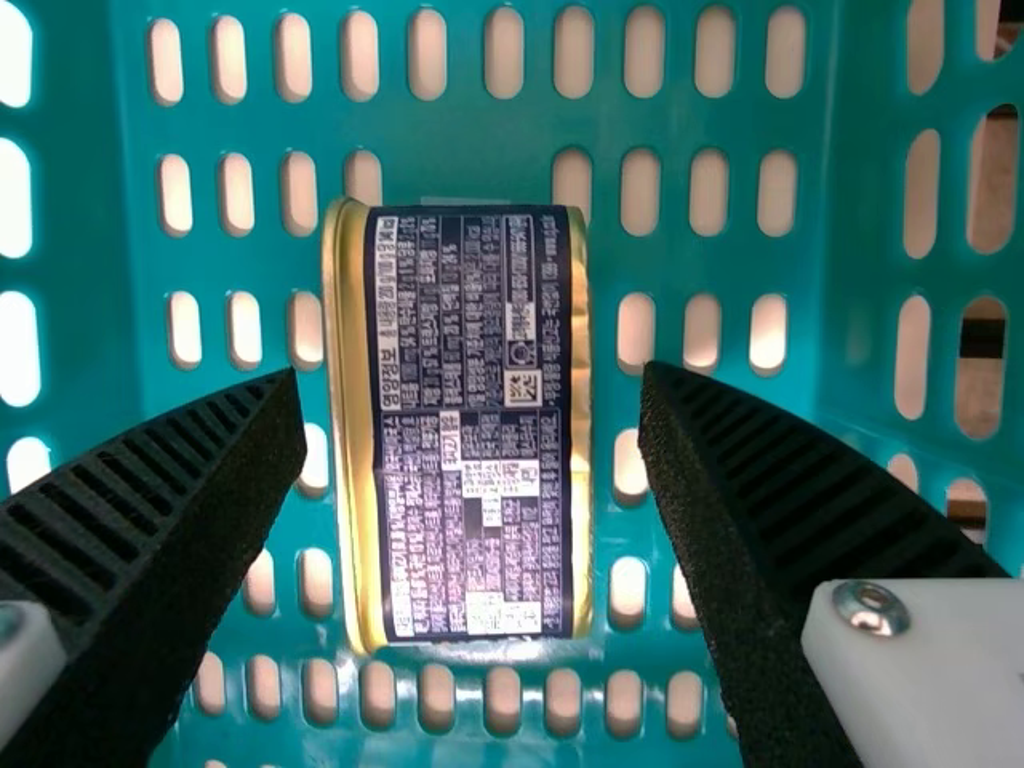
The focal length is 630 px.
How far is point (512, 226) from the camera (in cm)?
12.1
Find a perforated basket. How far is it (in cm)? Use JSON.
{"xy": [848, 240], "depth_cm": 15.9}
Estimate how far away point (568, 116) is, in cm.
16.7
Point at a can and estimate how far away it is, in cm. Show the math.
Location: (479, 423)
Endpoints: (450, 205), (471, 641)
Span in pixels = √((471 − 450)² + (641 − 205)²) = 437 px
Actual span ≈ 8.9 cm
Distance = focal length × actual span ÷ span in pixels = 630 × 8.9 ÷ 437 = 12.8 cm
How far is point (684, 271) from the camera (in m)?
0.171
